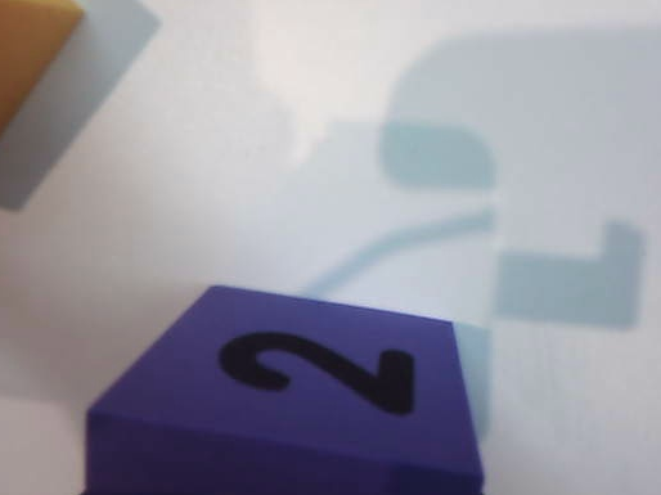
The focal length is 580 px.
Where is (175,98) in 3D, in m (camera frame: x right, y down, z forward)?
(-0.031, -0.029, 0.116)

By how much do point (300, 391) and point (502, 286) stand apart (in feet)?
0.166

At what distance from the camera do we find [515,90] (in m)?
0.106

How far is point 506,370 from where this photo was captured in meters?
0.121

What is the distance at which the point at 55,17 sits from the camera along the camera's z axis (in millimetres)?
108

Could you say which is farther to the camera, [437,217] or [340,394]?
[437,217]

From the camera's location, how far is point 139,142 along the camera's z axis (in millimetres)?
120

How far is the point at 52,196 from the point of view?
126 mm

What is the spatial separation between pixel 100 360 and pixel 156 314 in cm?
1.9

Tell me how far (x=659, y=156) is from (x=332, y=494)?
3.24 inches

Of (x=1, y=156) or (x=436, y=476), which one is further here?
(x=1, y=156)

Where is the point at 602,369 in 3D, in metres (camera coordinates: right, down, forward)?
(0.055, 0.025, 0.118)

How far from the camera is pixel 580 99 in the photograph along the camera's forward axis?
0.344ft

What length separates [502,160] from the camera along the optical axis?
0.361 ft

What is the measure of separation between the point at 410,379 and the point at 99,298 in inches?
2.93

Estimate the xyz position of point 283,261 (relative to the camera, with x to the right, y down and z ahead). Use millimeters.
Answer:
(-10, 3, 122)

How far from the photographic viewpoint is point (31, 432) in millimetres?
144

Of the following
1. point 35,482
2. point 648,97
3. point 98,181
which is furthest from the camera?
point 35,482

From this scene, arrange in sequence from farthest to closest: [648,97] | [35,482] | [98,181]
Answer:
[35,482] → [98,181] → [648,97]

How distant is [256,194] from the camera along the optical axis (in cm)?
11.9

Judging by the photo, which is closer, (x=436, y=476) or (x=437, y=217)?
(x=436, y=476)

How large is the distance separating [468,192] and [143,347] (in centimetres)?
7.9

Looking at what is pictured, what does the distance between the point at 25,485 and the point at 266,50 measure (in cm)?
12.2
